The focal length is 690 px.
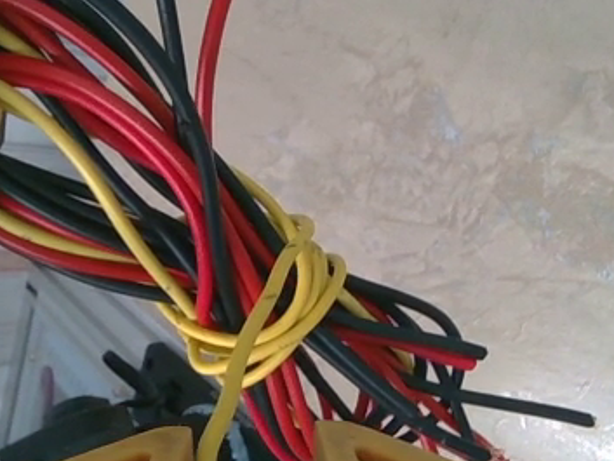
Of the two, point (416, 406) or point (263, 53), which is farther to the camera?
point (263, 53)

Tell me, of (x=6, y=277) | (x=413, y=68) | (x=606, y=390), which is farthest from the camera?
(x=6, y=277)

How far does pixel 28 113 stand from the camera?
12.0 centimetres

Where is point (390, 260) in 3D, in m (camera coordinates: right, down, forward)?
(0.045, 0.016, 0.384)

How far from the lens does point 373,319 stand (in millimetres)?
155

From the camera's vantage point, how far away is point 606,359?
30.9 cm

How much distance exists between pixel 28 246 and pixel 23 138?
53.0cm

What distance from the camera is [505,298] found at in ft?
1.116

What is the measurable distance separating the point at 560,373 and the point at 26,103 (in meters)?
0.276

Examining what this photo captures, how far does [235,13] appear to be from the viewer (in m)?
0.466

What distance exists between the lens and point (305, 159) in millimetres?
425

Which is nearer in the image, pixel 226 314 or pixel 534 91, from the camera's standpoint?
pixel 226 314

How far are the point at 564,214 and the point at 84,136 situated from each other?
0.251m

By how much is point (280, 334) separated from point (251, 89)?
34.1cm

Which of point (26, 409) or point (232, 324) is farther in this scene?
point (26, 409)

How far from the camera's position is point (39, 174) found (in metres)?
0.133

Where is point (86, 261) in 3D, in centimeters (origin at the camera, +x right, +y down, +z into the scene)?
(-4.5, 0.6, 13.7)

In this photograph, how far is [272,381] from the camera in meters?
0.147

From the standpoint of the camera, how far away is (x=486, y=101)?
13.56 inches

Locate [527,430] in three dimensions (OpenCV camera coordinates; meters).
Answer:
(0.103, 0.094, 0.334)

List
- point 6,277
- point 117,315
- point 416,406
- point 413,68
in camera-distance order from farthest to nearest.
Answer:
1. point 6,277
2. point 117,315
3. point 413,68
4. point 416,406

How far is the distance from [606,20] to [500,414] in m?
0.188

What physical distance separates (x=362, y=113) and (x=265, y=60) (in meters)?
0.091
